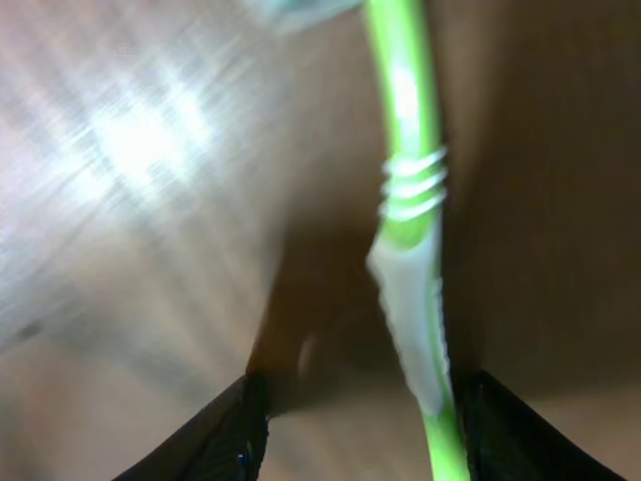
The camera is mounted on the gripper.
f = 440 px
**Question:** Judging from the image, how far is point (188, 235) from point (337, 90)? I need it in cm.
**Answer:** 3.8 cm

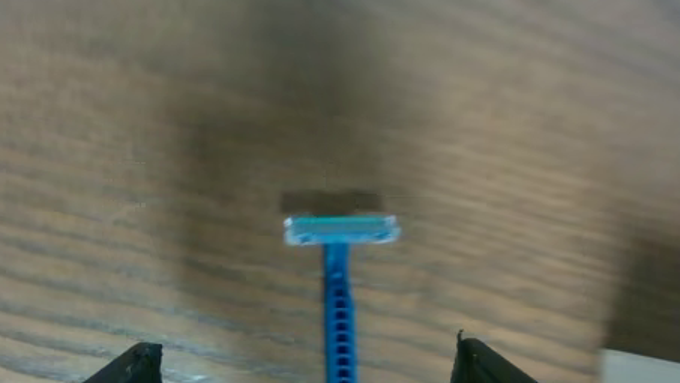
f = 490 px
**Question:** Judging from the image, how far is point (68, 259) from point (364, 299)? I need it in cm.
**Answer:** 12.0 cm

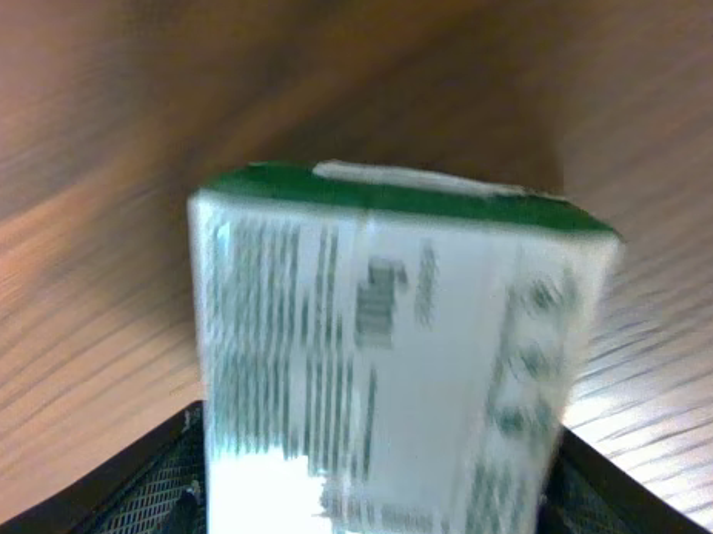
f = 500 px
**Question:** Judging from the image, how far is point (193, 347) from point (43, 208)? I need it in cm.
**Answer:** 4.2 cm

